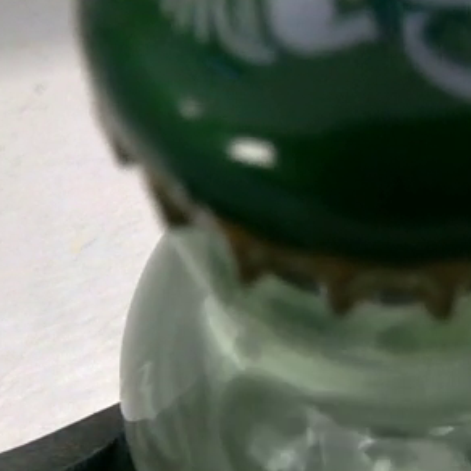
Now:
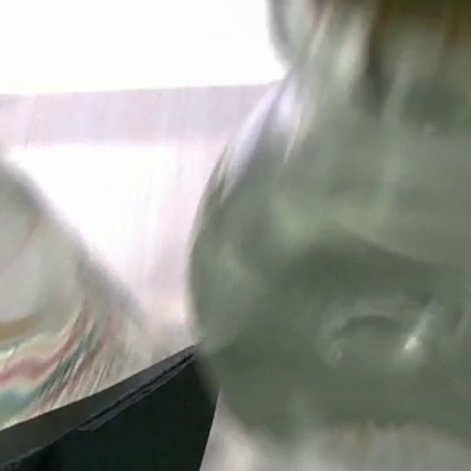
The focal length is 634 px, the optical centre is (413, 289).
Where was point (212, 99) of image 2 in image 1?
out of view
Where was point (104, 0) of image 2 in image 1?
out of view
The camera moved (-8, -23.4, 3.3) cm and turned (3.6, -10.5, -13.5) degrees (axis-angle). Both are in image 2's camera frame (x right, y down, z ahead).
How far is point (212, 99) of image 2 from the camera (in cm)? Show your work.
Same point in image 1: out of view, so can't triangulate
Estimated depth ≈ 23.3 cm
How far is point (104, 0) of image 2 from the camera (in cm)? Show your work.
Same point in image 1: out of view, so can't triangulate
Estimated depth ≈ 33.6 cm
